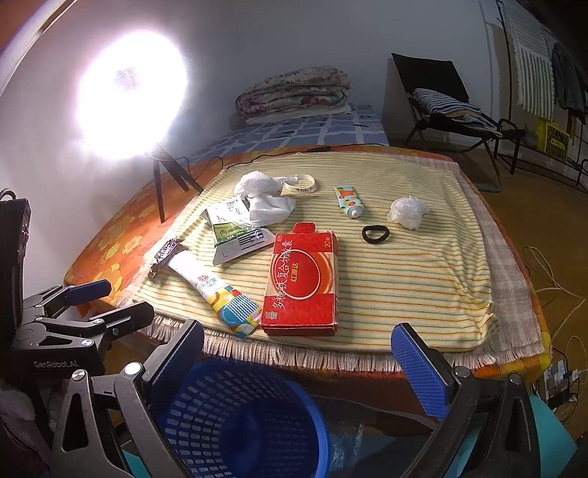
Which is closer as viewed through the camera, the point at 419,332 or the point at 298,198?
the point at 419,332

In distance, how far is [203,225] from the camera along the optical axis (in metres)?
0.395

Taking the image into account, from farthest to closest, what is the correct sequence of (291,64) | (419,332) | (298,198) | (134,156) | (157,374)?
(291,64)
(134,156)
(298,198)
(419,332)
(157,374)

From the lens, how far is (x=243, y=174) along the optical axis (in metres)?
0.546

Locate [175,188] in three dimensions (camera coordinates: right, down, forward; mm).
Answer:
(-388, -215, 641)

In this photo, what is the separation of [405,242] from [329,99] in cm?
123.5

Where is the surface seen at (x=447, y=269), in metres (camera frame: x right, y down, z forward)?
(0.194, 0.018, 0.242)

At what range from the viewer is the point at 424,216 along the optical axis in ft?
1.057

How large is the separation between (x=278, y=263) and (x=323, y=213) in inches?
5.47

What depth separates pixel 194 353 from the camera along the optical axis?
0.307 ft

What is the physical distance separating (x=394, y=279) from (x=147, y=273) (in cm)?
37.4

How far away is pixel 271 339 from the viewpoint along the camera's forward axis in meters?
0.224

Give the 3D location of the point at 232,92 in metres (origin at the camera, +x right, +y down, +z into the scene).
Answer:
(-0.419, -1.099, 1.208)

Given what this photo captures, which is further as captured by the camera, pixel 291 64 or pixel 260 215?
pixel 291 64

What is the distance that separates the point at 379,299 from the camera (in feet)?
0.771

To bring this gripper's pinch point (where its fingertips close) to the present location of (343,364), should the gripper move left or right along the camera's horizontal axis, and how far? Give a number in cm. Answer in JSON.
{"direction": "right", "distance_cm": 4.6}

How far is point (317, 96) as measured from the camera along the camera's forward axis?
1.112 m

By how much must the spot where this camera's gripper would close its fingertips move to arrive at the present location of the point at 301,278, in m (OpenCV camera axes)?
(0.007, -0.011, 0.116)

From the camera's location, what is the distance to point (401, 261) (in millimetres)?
266

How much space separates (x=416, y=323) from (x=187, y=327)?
21.3cm

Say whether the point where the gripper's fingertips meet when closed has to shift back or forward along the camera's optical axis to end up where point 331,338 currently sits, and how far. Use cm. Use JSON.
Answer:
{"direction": "forward", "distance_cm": 8.5}

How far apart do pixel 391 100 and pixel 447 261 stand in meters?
1.695

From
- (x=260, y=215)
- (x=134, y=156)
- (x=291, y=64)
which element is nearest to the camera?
(x=260, y=215)

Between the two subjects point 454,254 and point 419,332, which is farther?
point 454,254

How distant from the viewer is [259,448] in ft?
1.007

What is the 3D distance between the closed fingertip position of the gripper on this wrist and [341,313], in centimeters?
11.8

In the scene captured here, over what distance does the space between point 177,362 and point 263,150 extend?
0.738 meters
